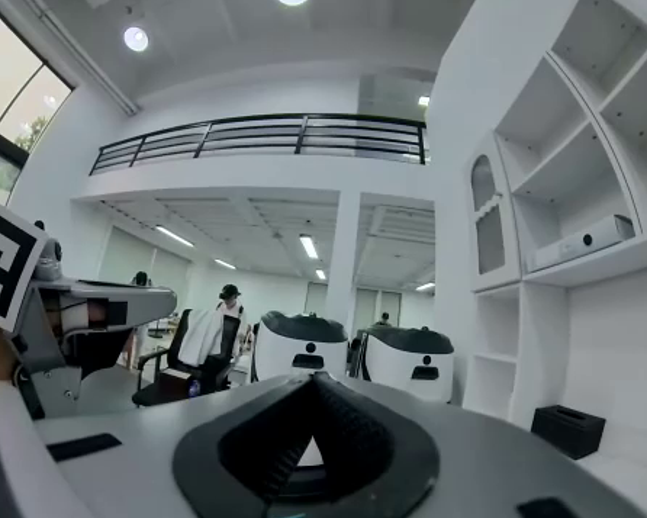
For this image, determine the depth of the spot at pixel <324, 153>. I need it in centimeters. 262.1 centimeters
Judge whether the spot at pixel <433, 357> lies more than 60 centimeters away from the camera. yes
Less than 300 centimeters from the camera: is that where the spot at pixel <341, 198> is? yes
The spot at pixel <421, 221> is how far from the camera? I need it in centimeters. 296.3 centimeters
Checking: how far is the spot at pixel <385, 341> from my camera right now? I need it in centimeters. 118.4 centimeters
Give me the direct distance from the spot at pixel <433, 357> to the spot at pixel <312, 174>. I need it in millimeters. 2016 millimeters
